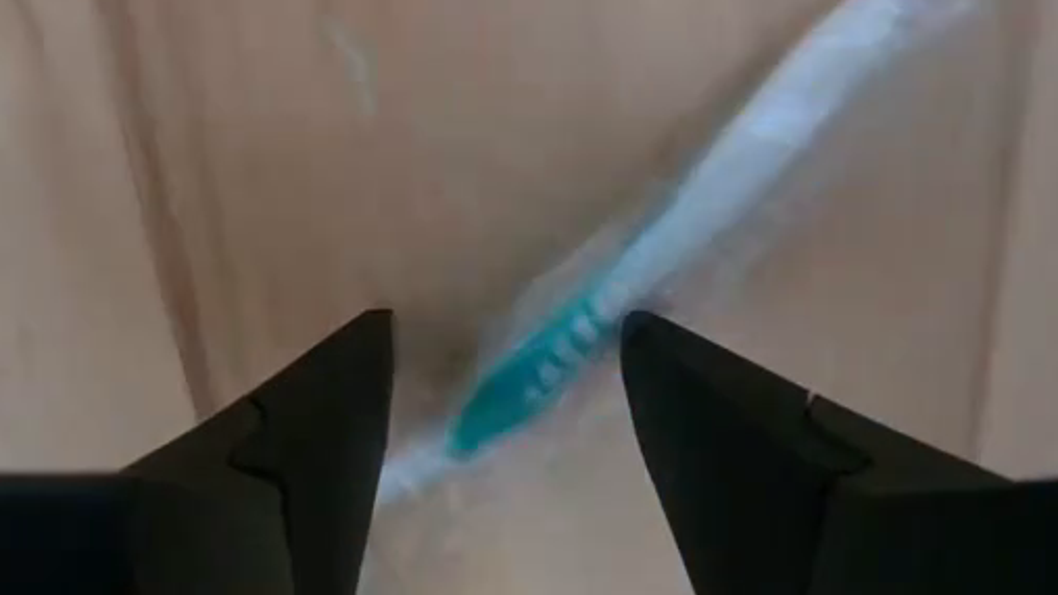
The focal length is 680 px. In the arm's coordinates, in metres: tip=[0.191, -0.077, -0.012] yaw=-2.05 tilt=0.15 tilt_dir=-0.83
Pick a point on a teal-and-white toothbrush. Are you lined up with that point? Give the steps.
Teal-and-white toothbrush: at (654, 245)
Going straight down, the gripper lands at: (508, 337)
Offset right in the image ≈ 0.023 m
Offset up in the image ≈ 0.016 m
Image right, in the arm's axes = (cos(yaw), sin(yaw)) = (cos(-2.05), sin(-2.05)) = (-0.461, -0.887)
Image up, in the arm's axes = (-sin(yaw), cos(yaw)) = (0.887, -0.461)
Move = offset right × image right + offset up × image up = 0.023 × (-0.461, -0.887) + 0.016 × (0.887, -0.461) = (0.004, -0.028) m
Goal = tip + move = (0.191, -0.077) + (0.004, -0.028) = (0.195, -0.105) m
Length of the move = √(0.004² + (-0.028)²) = 0.028 m
Lined up (within 0.02 m)? 0.028 ≥ 0.02, so no
